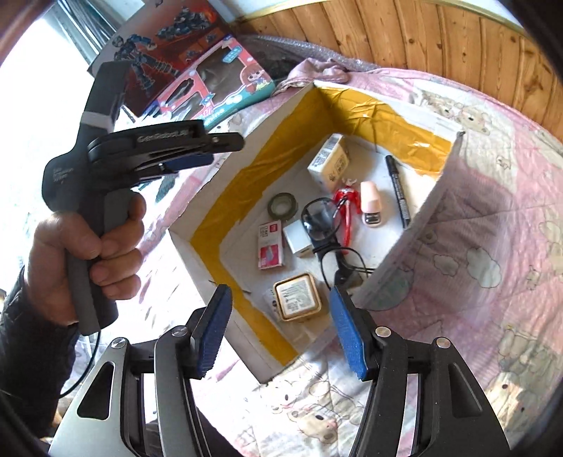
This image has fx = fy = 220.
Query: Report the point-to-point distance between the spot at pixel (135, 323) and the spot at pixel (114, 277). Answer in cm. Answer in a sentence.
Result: As the crow flies, the spot at pixel (135, 323) to the spot at pixel (114, 277) is 38.2 cm.
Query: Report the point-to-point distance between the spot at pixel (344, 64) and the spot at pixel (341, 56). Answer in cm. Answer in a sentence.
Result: As the crow flies, the spot at pixel (344, 64) to the spot at pixel (341, 56) is 2.3 cm.
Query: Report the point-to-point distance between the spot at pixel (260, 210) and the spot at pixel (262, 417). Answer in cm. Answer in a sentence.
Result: As the crow flies, the spot at pixel (260, 210) to the spot at pixel (262, 417) is 32.0 cm.
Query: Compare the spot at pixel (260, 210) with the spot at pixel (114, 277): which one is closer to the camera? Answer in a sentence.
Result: Measured from the camera, the closer of the spot at pixel (260, 210) and the spot at pixel (114, 277) is the spot at pixel (114, 277).
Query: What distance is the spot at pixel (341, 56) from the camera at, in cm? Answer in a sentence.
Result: The spot at pixel (341, 56) sits 40.8 cm from the camera.
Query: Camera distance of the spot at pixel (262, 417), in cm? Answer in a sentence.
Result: The estimated depth of the spot at pixel (262, 417) from the camera is 21.6 cm.
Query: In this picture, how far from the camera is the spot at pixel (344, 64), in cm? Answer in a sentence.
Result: From the viewpoint of this photo, the spot at pixel (344, 64) is 41.9 cm away.
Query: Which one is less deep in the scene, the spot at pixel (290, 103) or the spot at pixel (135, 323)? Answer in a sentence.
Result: Checking the spot at pixel (290, 103) against the spot at pixel (135, 323), the one with less depth is the spot at pixel (290, 103).
